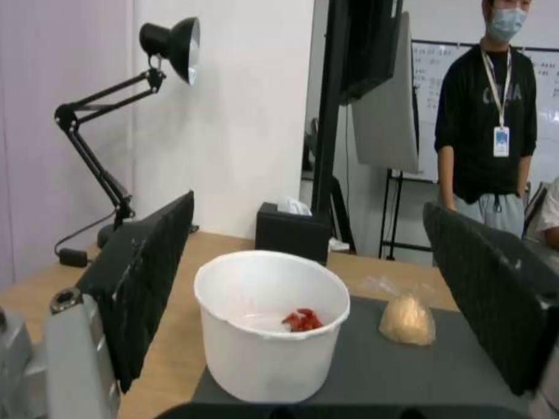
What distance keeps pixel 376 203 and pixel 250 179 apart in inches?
87.06

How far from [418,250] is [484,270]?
2.743 metres

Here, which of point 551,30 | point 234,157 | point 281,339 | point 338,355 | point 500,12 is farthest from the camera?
point 551,30

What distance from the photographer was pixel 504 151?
4.960 ft

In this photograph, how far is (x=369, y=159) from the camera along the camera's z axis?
6.679 feet

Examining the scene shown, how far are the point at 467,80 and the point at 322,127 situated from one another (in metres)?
1.004

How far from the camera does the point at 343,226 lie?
197.0 centimetres

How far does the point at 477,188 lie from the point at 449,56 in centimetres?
139.3

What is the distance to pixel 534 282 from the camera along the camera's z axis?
0.080 m

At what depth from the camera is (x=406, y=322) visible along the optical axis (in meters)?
0.520

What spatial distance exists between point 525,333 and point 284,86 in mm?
855

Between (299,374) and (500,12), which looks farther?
(500,12)

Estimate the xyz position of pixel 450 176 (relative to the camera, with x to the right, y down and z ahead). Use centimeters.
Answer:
(91.3, -13.2, 155.5)

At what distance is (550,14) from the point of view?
2.470m

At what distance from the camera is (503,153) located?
1.514 metres

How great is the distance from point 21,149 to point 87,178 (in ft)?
0.757

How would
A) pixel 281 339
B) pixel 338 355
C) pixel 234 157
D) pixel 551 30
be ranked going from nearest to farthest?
1. pixel 281 339
2. pixel 338 355
3. pixel 234 157
4. pixel 551 30

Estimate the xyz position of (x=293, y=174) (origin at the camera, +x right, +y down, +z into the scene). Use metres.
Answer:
(0.044, -0.081, 0.910)

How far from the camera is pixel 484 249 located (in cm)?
9.4

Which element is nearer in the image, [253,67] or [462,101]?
[253,67]

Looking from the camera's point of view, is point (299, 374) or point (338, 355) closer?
point (299, 374)

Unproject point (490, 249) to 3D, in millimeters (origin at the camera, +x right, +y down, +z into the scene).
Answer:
(67, 9, 92)

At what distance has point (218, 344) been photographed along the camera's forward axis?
38.9cm
